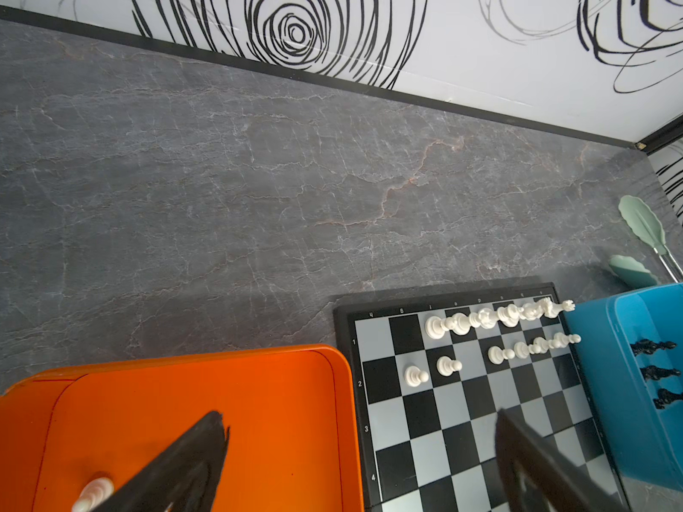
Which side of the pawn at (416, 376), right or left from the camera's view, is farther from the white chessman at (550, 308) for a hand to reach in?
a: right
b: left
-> b
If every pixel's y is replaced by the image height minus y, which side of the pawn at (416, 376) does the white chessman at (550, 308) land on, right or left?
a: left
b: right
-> b
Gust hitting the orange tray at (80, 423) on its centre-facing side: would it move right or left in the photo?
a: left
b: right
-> a
